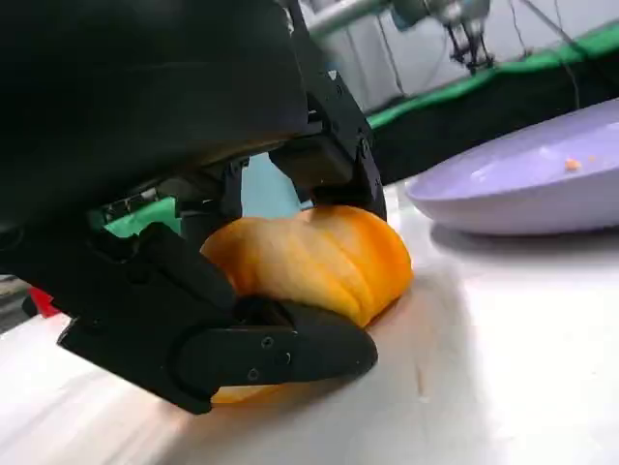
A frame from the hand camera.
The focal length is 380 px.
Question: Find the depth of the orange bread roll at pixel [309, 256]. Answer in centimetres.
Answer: about 11.7 centimetres

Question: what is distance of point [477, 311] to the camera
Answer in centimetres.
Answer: about 11.8 centimetres

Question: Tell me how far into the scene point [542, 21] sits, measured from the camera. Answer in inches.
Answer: about 68.4 inches

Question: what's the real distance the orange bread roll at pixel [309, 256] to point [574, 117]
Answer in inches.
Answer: about 9.8 inches

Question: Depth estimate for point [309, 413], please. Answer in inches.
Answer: about 4.0 inches

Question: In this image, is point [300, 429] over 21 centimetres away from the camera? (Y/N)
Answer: N

